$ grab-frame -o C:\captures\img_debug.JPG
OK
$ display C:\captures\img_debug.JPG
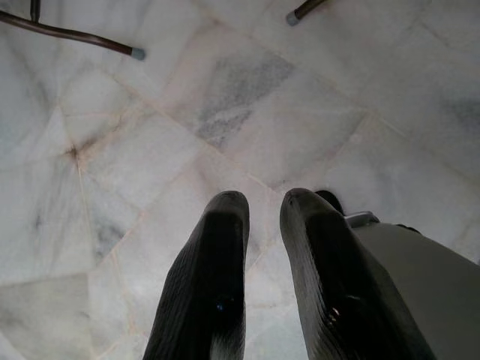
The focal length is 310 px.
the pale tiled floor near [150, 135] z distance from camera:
75 centimetres
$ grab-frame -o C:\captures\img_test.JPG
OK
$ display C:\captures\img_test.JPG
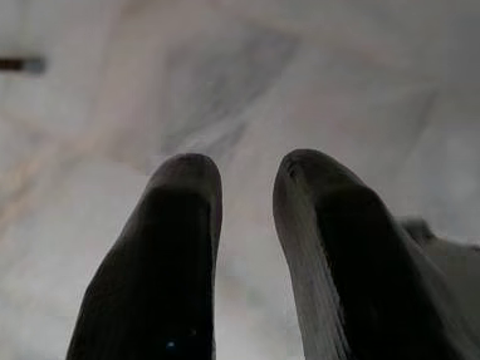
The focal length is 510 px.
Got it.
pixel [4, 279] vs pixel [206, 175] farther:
pixel [4, 279]
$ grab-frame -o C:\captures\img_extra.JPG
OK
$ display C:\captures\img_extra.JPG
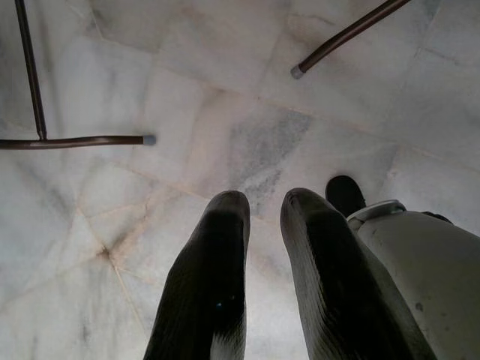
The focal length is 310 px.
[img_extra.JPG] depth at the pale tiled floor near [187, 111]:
74 centimetres
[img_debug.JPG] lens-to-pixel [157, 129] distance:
75 centimetres
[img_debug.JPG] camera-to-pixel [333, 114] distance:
65 centimetres
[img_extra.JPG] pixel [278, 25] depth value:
69 centimetres
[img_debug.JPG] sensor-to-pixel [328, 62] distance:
66 centimetres
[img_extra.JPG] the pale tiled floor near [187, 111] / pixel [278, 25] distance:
29 centimetres
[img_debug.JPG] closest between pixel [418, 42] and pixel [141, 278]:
pixel [418, 42]
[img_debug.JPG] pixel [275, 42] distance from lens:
68 centimetres
